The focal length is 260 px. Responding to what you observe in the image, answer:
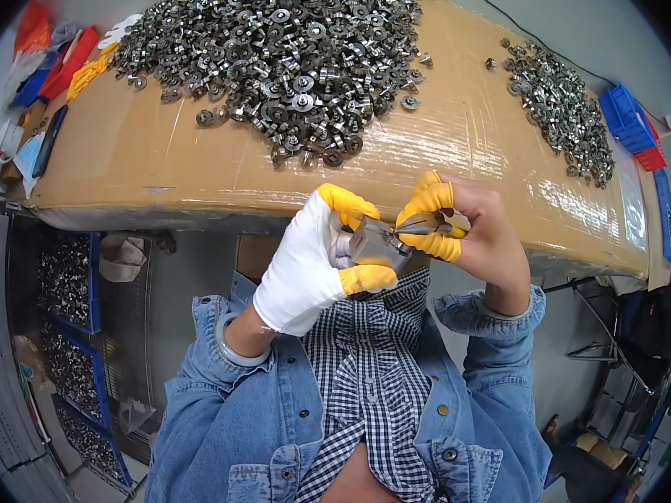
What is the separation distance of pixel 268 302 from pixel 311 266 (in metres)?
0.048

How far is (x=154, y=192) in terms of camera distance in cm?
25.6

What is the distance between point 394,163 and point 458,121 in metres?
0.119

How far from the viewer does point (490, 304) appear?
0.805 ft

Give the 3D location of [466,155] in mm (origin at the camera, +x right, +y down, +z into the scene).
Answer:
(162, -120, 276)

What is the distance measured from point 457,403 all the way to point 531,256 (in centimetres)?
23.2

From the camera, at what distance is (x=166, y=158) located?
0.259 metres

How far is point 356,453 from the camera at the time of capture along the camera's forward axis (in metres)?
0.173

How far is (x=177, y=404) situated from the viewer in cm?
21.4

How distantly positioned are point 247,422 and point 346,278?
6.66 inches

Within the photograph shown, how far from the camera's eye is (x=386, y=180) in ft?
0.891

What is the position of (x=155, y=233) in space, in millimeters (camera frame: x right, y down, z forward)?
(-713, -77, 846)

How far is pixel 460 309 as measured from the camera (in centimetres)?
30.5

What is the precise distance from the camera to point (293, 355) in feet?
0.974

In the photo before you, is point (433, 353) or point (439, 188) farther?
point (433, 353)

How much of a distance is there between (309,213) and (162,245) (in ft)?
3.058

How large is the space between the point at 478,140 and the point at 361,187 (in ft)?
0.586

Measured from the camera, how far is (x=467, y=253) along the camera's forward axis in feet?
0.588

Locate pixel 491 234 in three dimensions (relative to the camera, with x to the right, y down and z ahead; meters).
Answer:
(0.115, -0.013, 0.166)

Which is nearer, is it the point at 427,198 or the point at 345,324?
the point at 427,198
